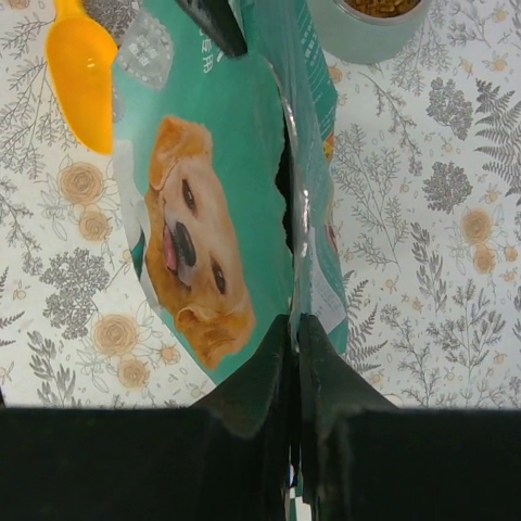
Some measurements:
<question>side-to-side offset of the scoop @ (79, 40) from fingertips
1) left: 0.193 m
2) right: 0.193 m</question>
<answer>1)</answer>
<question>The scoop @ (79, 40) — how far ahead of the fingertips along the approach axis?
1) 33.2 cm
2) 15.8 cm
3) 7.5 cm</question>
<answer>1)</answer>
